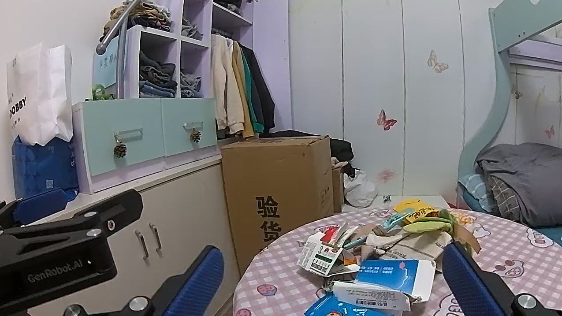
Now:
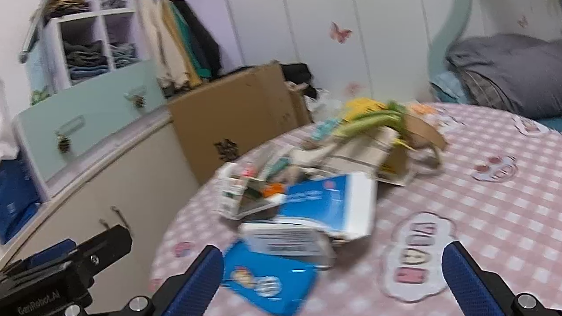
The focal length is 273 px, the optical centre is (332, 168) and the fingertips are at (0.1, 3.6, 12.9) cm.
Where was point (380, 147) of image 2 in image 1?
[440, 245]
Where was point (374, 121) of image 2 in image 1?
[438, 227]
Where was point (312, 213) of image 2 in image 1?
[385, 282]
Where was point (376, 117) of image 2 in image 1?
[437, 222]
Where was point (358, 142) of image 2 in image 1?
[421, 238]
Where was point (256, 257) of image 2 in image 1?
[345, 305]
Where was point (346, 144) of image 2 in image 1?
[411, 237]
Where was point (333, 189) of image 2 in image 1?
[404, 268]
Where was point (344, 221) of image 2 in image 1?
[413, 290]
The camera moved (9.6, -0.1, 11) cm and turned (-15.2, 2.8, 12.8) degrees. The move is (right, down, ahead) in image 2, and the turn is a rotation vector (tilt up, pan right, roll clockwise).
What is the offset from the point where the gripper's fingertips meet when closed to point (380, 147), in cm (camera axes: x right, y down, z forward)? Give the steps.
In image 1: (440, 245)
Lens distortion: too large to triangulate
Depth by eye ≈ 25.9 cm
Right of the camera = (x - centre x) · depth / focal length = (380 - 332) · 25.9 / 273 = 4.6 cm
Down from the camera = (y - centre y) · depth / focal length = (147 - 168) · 25.9 / 273 = -2.0 cm
From the fingertips = (right, down, depth) - fingertips = (4.6, -2.0, 25.9) - (0.1, 3.6, 12.9) = (4.5, -5.6, 13.0) cm
If I closed now, would that point be between the fingertips? no
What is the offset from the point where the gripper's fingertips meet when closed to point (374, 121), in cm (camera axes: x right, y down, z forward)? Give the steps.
In image 1: (438, 227)
Lens distortion: too large to triangulate
Depth by eye ≈ 28.6 cm
Right of the camera = (x - centre x) · depth / focal length = (374 - 332) · 28.6 / 273 = 4.4 cm
Down from the camera = (y - centre y) · depth / focal length = (121 - 168) · 28.6 / 273 = -4.9 cm
From the fingertips = (right, down, depth) - fingertips = (4.4, -4.9, 28.6) - (0.1, 3.6, 12.9) = (4.3, -8.5, 15.7) cm
If I closed now, would that point be between the fingertips? no
